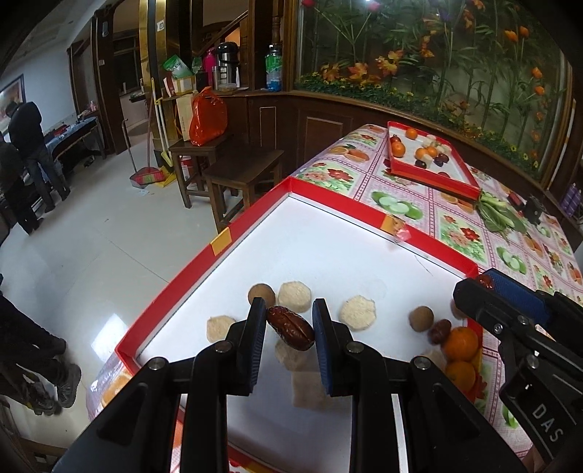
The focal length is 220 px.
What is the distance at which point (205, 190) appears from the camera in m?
1.531

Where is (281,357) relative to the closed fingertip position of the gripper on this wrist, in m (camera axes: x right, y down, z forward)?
(-0.005, 0.040, 0.007)

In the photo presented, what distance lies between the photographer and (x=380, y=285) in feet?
0.657

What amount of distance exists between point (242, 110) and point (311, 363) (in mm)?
1378

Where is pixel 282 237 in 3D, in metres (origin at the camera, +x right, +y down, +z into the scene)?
(-0.007, -0.009, 0.233)

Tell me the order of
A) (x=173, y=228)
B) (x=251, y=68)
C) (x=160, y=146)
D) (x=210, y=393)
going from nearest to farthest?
(x=210, y=393) → (x=251, y=68) → (x=173, y=228) → (x=160, y=146)

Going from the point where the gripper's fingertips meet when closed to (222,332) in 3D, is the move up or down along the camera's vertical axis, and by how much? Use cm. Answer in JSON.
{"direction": "down", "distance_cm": 2.6}

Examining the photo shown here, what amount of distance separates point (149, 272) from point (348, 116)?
4.708 ft

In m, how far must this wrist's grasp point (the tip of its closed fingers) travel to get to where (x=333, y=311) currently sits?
0.065

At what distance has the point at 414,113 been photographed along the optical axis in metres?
0.938

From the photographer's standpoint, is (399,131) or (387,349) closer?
(387,349)

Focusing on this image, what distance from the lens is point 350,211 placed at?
253mm

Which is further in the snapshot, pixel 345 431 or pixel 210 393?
pixel 345 431

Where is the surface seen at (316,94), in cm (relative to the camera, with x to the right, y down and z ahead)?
(15.9, -87.0, 106.4)

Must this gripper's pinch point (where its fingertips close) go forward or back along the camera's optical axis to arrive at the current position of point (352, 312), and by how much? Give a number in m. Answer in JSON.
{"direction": "forward", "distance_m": 0.031}

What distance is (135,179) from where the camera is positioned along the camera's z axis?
1640 millimetres

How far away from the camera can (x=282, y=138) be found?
1326 mm

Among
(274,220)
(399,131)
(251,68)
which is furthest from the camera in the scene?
(251,68)

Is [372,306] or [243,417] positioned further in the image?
[372,306]

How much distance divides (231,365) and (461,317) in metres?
0.224

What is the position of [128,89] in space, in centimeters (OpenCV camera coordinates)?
(-299.8, -294.2, 259.8)

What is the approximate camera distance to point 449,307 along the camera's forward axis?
0.607 ft

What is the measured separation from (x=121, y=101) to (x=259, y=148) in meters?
3.723

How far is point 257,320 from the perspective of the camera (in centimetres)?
9.8

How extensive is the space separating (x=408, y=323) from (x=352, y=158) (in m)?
0.319

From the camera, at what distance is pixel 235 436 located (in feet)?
0.355

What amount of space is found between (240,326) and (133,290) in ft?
4.189
